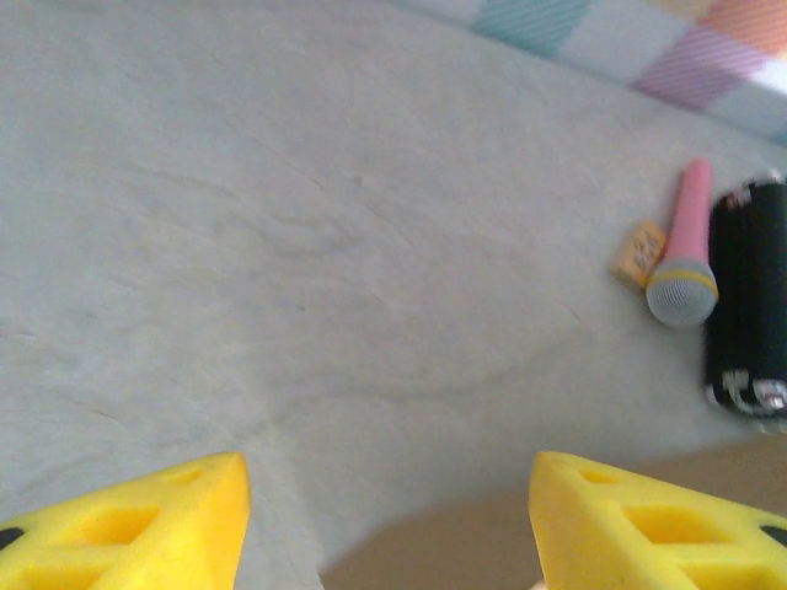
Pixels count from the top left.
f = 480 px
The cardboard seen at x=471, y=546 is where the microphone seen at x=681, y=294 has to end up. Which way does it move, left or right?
left

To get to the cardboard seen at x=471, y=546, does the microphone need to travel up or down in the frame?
down

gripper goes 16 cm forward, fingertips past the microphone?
Nope

